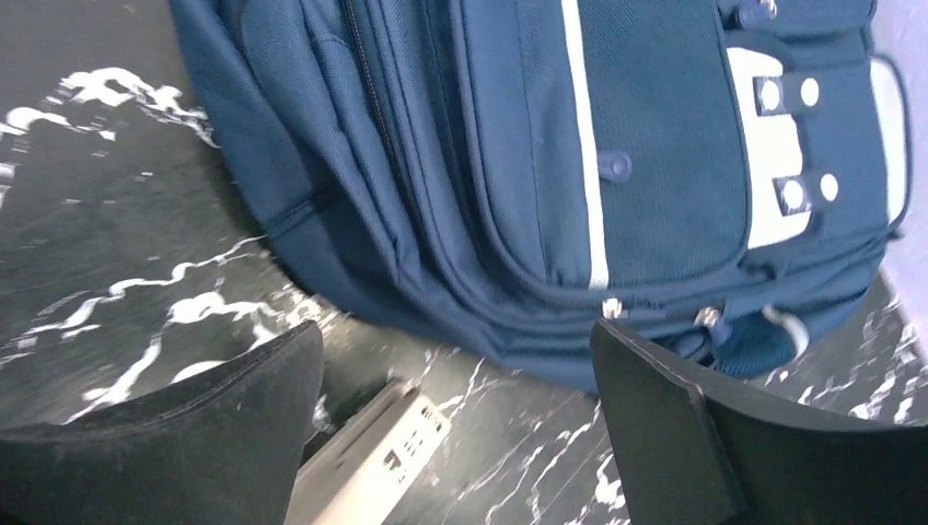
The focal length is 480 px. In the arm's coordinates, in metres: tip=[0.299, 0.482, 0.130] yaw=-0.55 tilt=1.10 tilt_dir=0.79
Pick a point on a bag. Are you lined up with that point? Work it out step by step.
Bag: at (548, 142)
Going straight down, the gripper lands at: (361, 335)
Offset right in the picture ≈ 0.053 m
Offset up in the picture ≈ 0.076 m
Picture right, in the arm's axes = (cos(yaw), sin(yaw)) = (cos(-0.55), sin(-0.55)) = (0.853, -0.523)
Picture up, in the arm's axes = (-sin(yaw), cos(yaw)) = (0.523, 0.853)
Move = offset right * picture right + offset up * picture up = 0.053 * (0.853, -0.523) + 0.076 * (0.523, 0.853) = (0.085, 0.037) m
New position = tip + move = (0.299, 0.482) + (0.085, 0.037) = (0.384, 0.519) m
Distance to move = sqrt(0.085^2 + 0.037^2) = 0.093 m
Lined up (within 0.02 m)? 0.093 >= 0.02, so no
